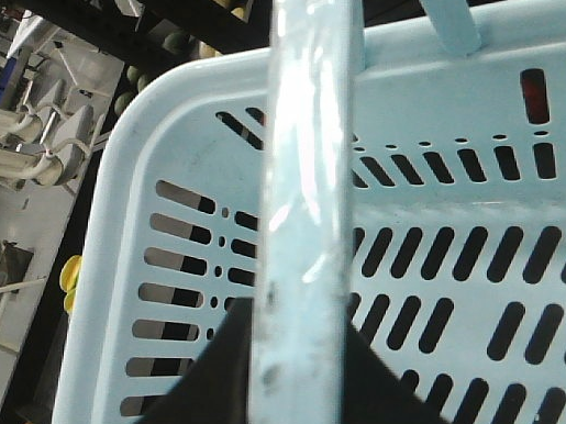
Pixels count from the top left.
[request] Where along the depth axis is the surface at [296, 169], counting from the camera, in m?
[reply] Approx. 0.086 meters
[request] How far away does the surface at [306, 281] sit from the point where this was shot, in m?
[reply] Approx. 0.082 meters
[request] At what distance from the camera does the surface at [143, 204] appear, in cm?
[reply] Approx. 23.8 centimeters
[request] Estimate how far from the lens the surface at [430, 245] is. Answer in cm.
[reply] Approx. 31.9 centimeters
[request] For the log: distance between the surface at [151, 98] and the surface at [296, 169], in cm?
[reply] Approx. 16.4 centimeters
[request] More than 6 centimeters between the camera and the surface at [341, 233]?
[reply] Yes
